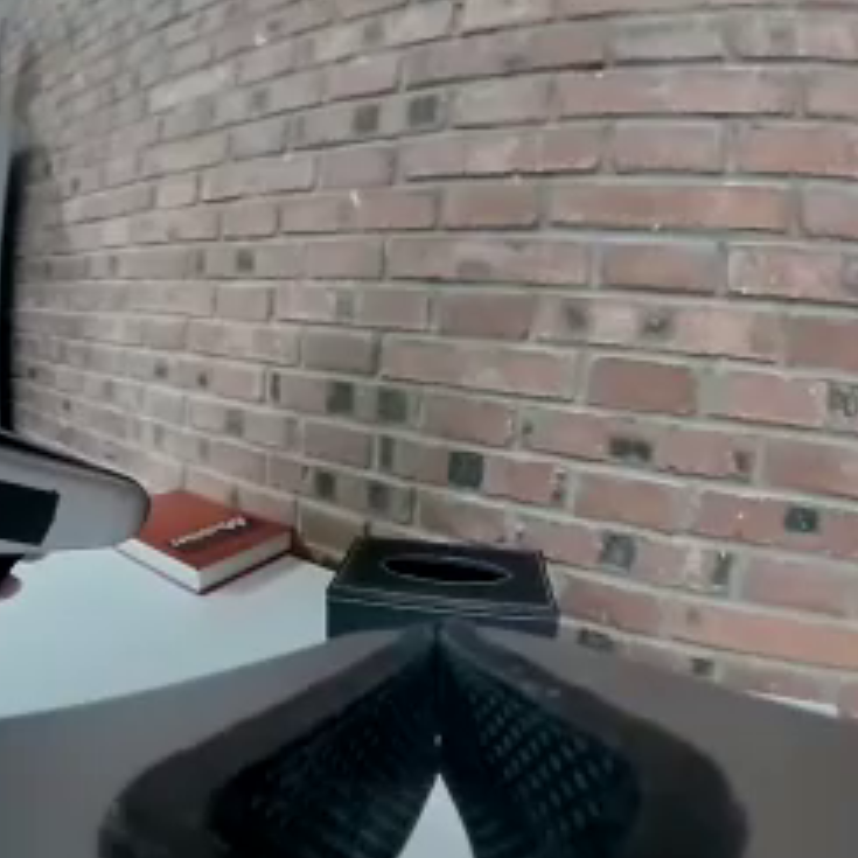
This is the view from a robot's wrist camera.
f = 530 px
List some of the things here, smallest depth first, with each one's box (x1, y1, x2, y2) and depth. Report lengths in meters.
black tissue box: [326, 536, 560, 637], 0.450 m
red notebook: [119, 490, 291, 592], 0.620 m

